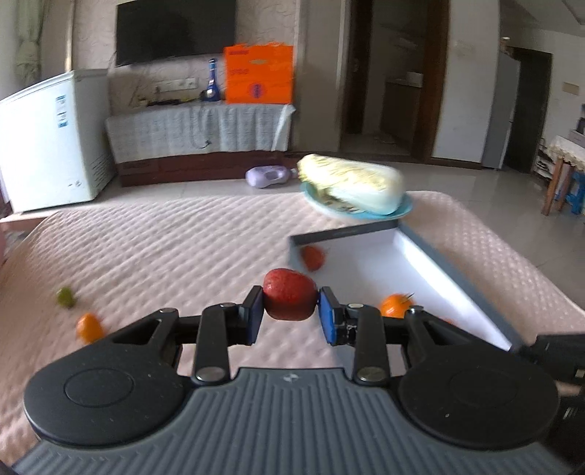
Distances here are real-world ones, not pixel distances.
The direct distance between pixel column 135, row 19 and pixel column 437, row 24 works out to 256 cm.
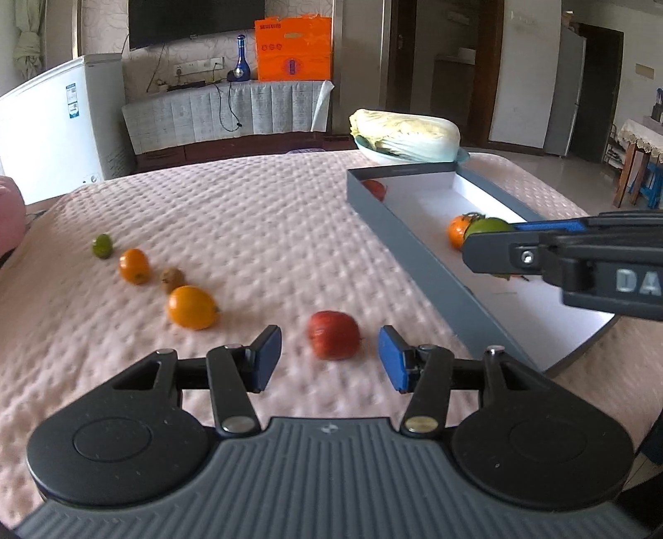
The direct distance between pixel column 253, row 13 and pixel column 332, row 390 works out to 211 cm.
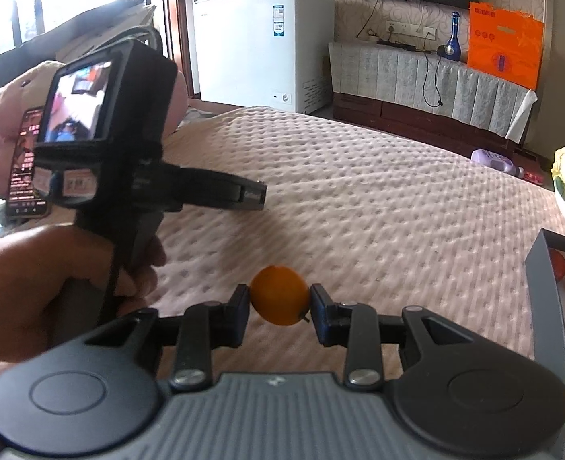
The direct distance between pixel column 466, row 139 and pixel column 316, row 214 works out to 153 cm.
